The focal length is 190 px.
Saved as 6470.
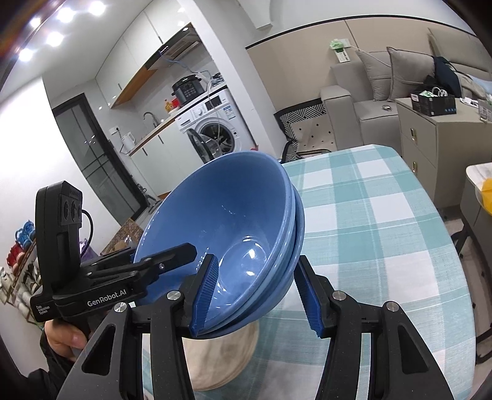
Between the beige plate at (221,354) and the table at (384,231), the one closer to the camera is the beige plate.
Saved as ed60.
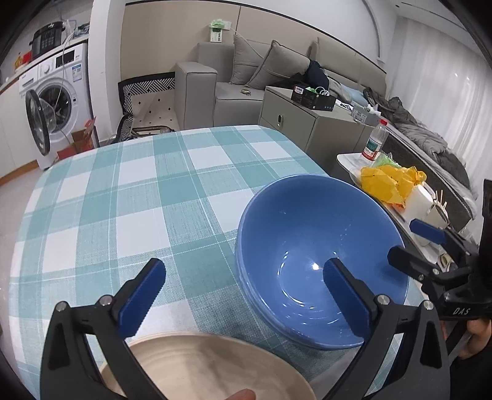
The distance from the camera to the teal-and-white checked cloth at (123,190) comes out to twenty-eight centimetres.
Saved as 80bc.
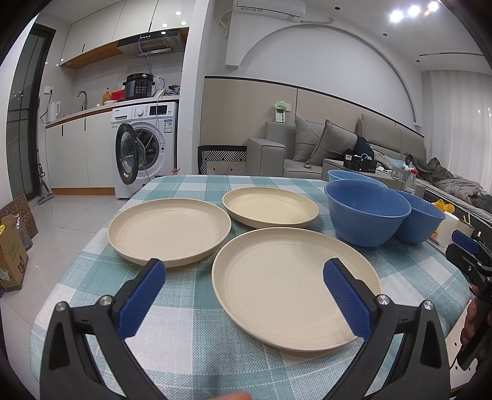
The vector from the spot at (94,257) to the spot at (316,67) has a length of two hundred fifty-four centimetres.
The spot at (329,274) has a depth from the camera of ten centimetres.
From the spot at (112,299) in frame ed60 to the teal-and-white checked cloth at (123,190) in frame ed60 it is twenty-seven centimetres.
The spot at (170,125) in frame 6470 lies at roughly one hundred sixty-four centimetres from the camera.
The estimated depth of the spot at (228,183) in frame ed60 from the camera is thirty-three centimetres.
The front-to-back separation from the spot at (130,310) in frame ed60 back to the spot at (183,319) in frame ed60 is ten centimetres.
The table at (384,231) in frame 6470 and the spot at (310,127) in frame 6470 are one hundred seventy-nine centimetres apart.
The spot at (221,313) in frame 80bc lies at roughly sixteen centimetres from the camera.
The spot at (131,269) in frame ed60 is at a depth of nineteen centimetres.
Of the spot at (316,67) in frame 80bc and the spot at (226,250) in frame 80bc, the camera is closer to the spot at (226,250) in frame 80bc.
